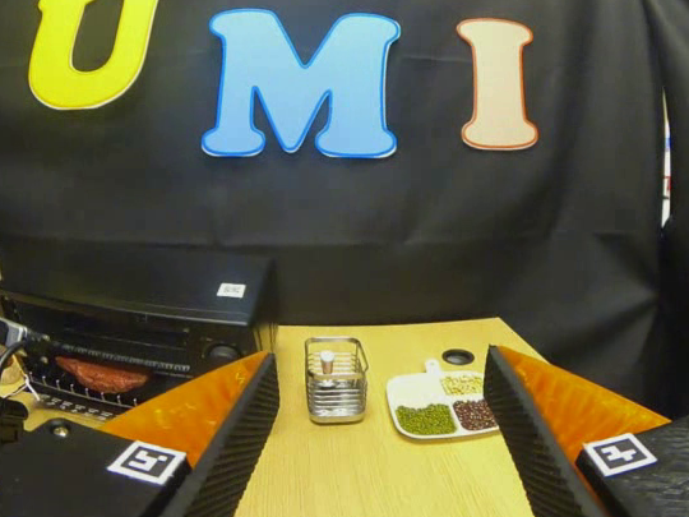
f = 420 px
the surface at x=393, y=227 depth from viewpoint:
28 in
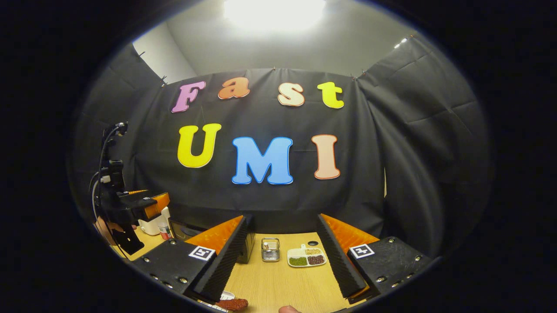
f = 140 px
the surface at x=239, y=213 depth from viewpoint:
28 in
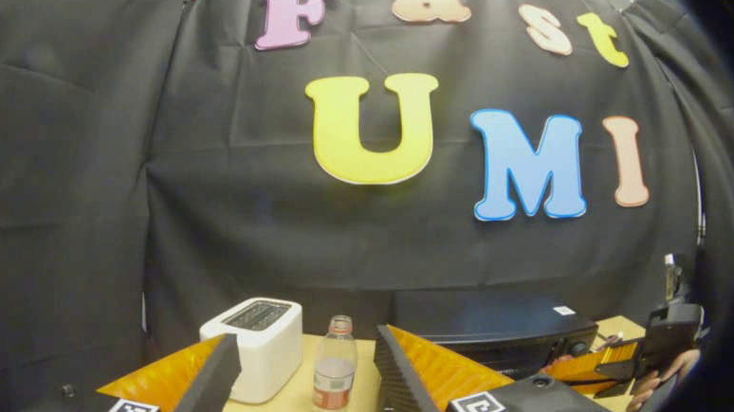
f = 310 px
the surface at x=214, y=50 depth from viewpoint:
32 in
